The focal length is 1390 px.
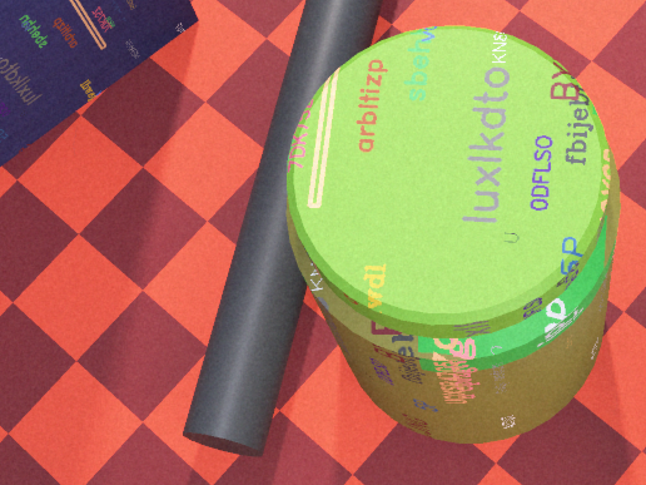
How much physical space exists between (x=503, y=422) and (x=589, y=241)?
0.095 m

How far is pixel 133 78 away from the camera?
18.64 inches

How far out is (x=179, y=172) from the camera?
1.506ft

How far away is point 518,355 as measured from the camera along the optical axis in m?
0.326

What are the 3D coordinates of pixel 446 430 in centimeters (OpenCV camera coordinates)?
(3.5, 5.3, 39.4)

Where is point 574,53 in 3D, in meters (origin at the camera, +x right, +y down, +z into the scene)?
(0.082, -0.062, 0.452)

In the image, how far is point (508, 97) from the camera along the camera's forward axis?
31.9 cm

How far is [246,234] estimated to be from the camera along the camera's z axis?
423mm

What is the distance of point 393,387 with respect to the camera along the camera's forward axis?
0.363 m

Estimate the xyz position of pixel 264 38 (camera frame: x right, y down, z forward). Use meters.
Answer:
(-0.020, -0.069, 0.471)

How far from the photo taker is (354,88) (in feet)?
1.067

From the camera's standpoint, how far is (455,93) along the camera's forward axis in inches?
12.63

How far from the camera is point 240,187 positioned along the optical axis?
1.489 feet
